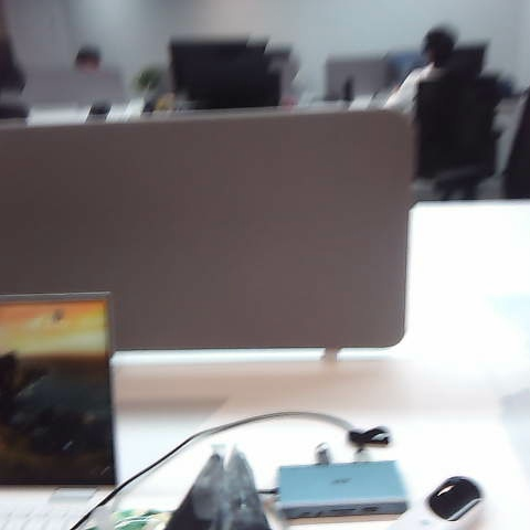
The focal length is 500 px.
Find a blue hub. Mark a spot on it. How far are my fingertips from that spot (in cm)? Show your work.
Where the fingertips would meet: at (223, 458), depth ≈ 9.6 cm
Blue hub: at (342, 488), depth ≈ 47.7 cm
Forward = object depth − fingertip depth = 47.7 − 9.6 = 38.1 cm
Right of the fingertips ≈ 7.7 cm
Down from the fingertips ≈ 17.6 cm
Distance = √(forward² + right² + down²) = √(38.1² + 7.7² + 17.6²) = 42.7 cm
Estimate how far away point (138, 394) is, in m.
0.650
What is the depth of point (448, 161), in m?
2.981
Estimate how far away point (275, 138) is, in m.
0.565
